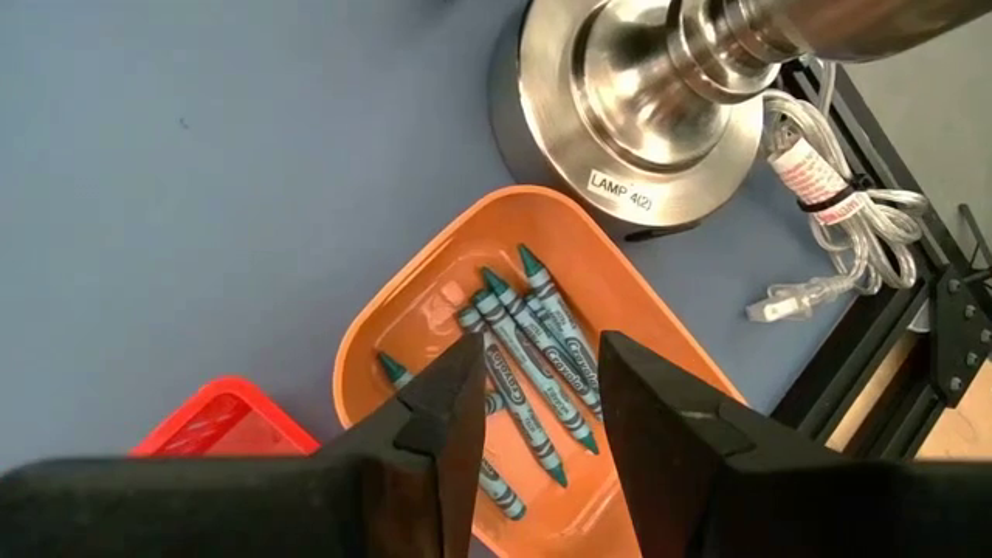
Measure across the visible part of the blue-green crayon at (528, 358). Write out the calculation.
Real size: about 9.0 cm
Opposite edges: (479, 292), (597, 452)
Size in the image = sqrt((597 - 479)^2 + (452 - 292)^2) = 199 px
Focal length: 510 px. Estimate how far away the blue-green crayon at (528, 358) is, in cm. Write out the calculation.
Depth = focal length * real size / size in the image = 510 * 9.0 / 199 = 23.1 cm
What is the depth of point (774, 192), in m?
0.28
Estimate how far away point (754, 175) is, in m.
0.27
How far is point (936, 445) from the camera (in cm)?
28.4
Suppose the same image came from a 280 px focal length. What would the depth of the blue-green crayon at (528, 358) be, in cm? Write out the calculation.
Depth = focal length * real size / size in the image = 280 * 9.0 / 199 = 12.7 cm
